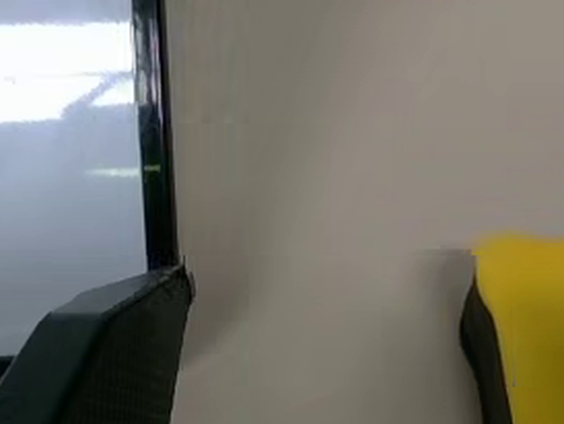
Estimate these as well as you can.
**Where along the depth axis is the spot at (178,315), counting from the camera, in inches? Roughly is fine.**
The spot at (178,315) has a depth from the camera of 4 inches.

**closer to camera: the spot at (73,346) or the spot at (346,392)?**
From the camera's viewpoint, the closer of the spot at (73,346) and the spot at (346,392) is the spot at (73,346).

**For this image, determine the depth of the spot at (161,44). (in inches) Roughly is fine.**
The distance from the camera to the spot at (161,44) is 6 inches.

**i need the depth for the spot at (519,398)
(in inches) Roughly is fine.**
The distance between the camera and the spot at (519,398) comes out to 5 inches.

